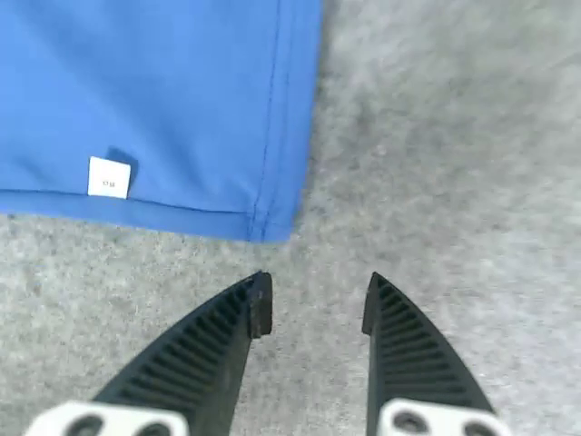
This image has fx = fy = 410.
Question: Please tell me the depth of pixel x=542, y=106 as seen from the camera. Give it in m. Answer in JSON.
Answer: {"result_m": 0.179}

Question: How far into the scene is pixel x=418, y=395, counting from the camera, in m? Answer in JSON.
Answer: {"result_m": 0.081}

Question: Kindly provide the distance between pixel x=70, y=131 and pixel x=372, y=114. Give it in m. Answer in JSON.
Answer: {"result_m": 0.123}

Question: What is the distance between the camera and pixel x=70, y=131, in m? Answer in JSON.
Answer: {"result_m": 0.165}

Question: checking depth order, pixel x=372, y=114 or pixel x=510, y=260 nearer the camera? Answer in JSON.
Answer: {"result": "pixel x=372, y=114"}

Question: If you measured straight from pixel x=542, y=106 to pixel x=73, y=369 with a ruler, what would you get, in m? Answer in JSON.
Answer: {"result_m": 0.245}

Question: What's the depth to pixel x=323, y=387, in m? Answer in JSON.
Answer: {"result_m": 0.212}

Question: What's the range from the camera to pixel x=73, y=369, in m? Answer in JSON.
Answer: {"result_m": 0.195}

